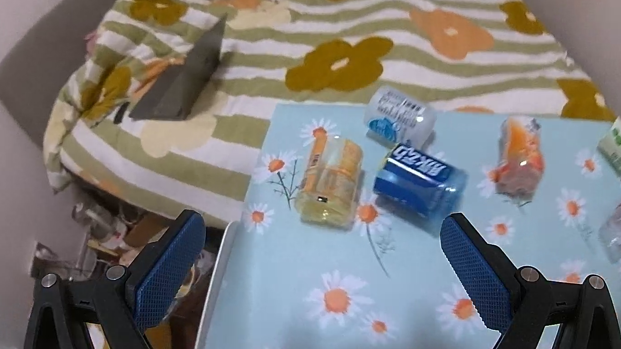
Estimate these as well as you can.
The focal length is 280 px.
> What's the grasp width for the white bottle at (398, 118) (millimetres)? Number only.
84
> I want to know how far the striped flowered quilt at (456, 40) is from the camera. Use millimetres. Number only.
795
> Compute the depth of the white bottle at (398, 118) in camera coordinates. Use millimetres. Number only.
318
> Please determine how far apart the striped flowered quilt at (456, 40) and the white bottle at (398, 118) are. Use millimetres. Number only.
647
